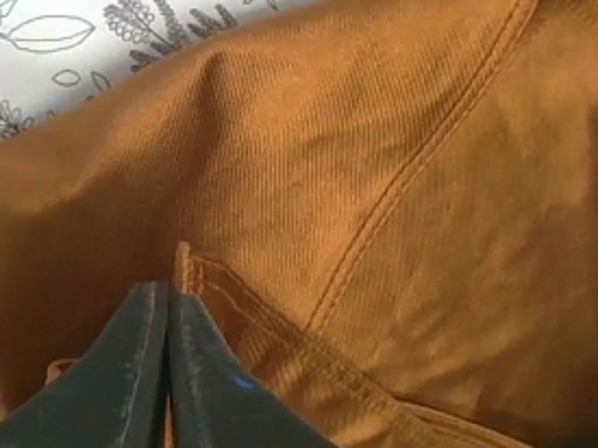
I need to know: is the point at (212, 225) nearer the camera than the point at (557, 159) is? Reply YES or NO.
YES.
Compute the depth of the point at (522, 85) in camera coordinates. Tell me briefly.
Approximately 27.4cm.
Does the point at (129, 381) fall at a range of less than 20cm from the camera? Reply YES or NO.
YES.
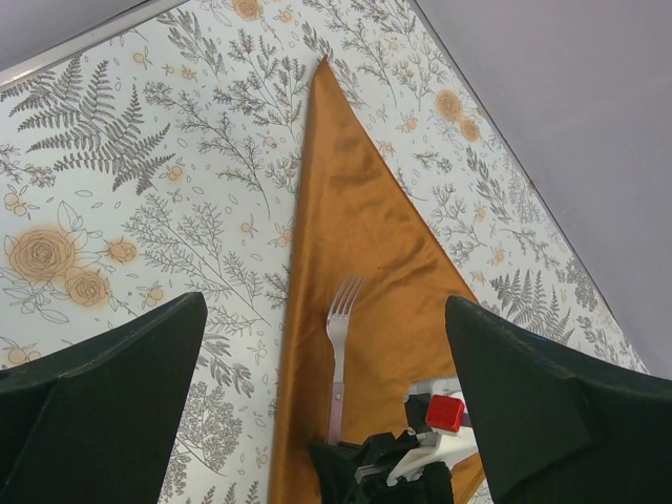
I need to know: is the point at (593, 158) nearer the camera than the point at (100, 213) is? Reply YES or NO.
NO.
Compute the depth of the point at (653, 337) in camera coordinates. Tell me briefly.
Approximately 58.1cm.
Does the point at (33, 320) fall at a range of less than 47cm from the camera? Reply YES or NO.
YES.
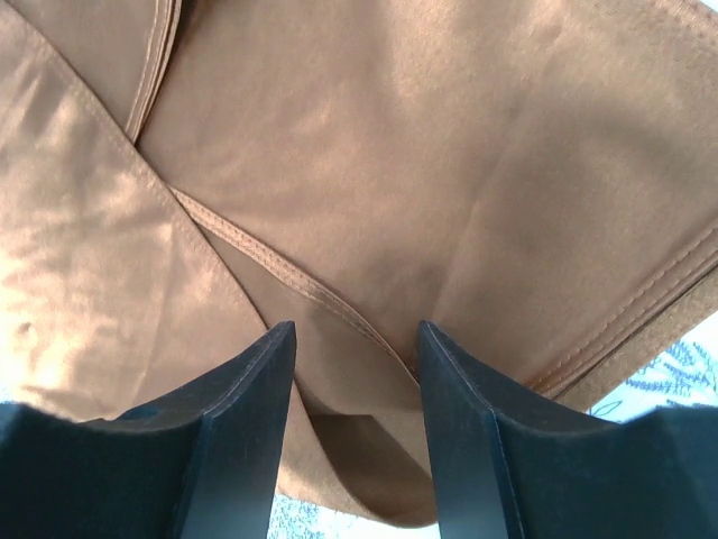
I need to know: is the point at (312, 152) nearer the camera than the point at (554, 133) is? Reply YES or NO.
NO.
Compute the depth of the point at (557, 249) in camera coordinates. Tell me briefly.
Approximately 13.2cm.
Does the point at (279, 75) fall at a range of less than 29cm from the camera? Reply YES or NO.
YES.
